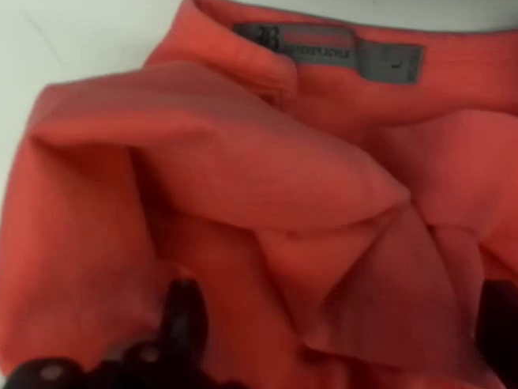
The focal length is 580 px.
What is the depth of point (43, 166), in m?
0.14
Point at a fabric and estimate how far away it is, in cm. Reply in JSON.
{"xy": [342, 194], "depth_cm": 15.5}
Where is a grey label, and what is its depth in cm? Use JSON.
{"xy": [313, 43], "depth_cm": 19.8}
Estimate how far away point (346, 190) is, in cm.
15.4
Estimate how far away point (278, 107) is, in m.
0.20
